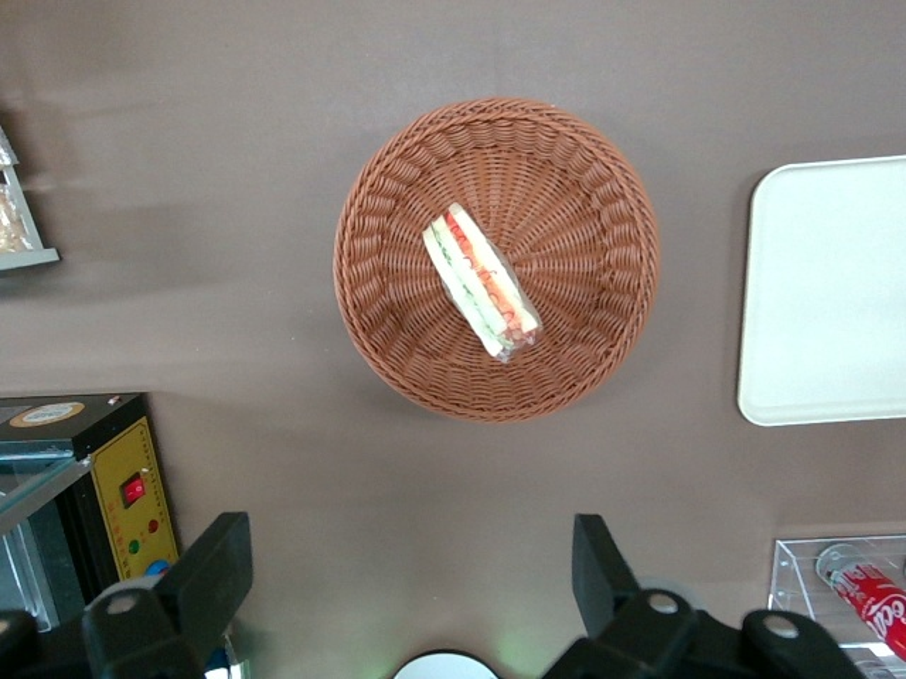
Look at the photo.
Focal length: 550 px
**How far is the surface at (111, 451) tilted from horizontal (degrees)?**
88

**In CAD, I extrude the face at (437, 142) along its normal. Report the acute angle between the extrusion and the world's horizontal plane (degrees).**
26

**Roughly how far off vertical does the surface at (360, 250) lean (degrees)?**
29

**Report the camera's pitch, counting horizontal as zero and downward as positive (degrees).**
74

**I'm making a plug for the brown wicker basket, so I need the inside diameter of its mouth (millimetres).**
275

